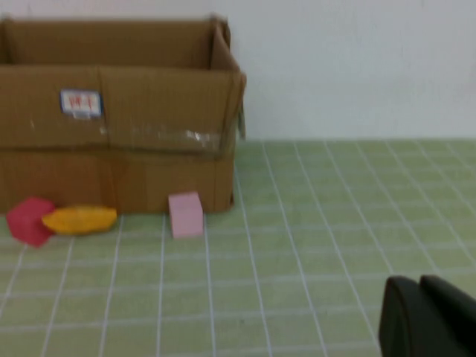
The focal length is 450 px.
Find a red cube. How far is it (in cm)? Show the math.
Location: (24, 219)
Endpoints: (27, 243), (31, 198)
Size in the image = √((31 − 27)² + (243 − 198)²) = 45 px
Real size ≈ 5.0 cm
Depth = focal length × real size ÷ size in the image = 450 × 5.0 ÷ 45 = 50.0 cm
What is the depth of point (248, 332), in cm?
42.3
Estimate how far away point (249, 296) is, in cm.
45.8
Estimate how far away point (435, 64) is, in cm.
69.7
